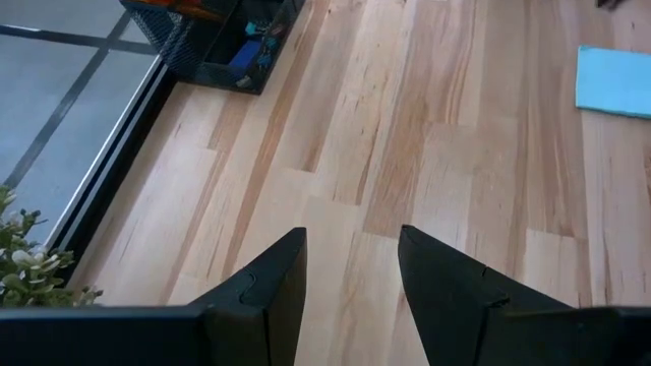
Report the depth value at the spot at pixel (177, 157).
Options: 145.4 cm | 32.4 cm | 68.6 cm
32.4 cm

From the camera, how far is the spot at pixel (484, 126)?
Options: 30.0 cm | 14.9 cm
30.0 cm

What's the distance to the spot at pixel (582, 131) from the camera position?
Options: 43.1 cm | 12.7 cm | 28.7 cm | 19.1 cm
28.7 cm

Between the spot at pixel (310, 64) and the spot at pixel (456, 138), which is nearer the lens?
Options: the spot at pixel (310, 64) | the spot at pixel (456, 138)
the spot at pixel (456, 138)

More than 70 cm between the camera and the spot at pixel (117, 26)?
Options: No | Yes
Yes

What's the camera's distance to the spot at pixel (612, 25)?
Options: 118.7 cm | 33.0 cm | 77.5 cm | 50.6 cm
33.0 cm

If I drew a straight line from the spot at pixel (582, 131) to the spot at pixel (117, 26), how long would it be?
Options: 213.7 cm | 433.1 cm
213.7 cm

